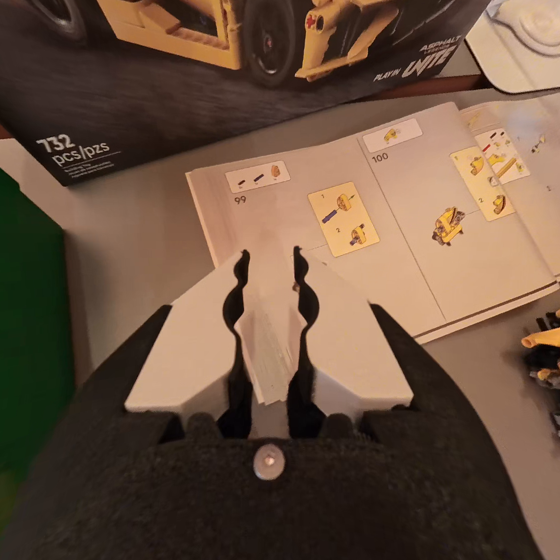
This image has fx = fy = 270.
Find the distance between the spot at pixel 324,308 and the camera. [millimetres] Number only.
94
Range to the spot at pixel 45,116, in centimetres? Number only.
14.8
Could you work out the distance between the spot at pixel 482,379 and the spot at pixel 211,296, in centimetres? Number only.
24.3
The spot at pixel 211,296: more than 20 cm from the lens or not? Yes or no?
no
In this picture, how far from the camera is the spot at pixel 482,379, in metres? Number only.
0.225
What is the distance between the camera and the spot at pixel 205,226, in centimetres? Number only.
21.3
